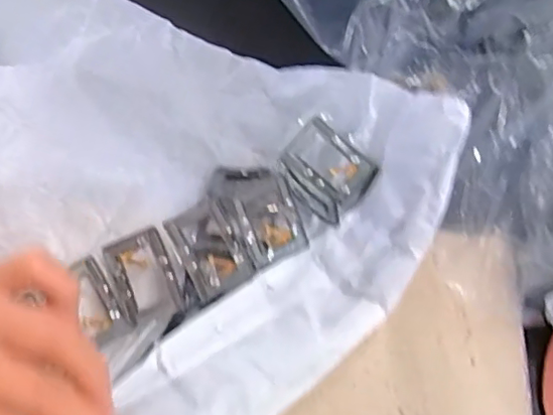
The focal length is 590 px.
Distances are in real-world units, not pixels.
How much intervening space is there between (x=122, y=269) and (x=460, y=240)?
17.2cm

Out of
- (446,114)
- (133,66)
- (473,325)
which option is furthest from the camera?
(133,66)

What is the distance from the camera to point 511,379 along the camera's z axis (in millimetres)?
280

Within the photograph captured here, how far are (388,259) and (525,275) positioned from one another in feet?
0.242

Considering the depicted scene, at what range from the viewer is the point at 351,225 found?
30.2 cm

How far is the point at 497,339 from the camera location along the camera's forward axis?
0.946 ft

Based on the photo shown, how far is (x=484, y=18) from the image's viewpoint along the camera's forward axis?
33.6 centimetres

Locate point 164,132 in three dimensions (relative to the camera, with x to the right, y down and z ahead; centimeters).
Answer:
(-6.3, -4.3, 33.7)

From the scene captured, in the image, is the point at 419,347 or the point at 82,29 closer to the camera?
the point at 419,347

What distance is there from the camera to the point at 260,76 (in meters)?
0.372

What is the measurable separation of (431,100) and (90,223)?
176 millimetres

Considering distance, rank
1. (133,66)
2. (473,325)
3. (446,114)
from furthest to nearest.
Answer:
(133,66)
(473,325)
(446,114)

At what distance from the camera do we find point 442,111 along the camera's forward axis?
26.5 centimetres

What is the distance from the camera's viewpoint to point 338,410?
0.269 m

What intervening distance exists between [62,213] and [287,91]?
5.73 inches

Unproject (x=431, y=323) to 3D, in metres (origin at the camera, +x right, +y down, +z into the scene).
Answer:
(0.076, 0.057, 0.290)

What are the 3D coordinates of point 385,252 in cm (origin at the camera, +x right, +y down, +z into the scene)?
(5.1, 2.1, 28.0)

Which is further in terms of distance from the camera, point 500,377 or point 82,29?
point 82,29

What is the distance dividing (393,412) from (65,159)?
204 millimetres

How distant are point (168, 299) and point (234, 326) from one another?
0.038 metres

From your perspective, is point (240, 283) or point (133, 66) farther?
point (133, 66)

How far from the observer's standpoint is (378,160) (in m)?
0.310

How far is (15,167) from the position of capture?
29.0 cm
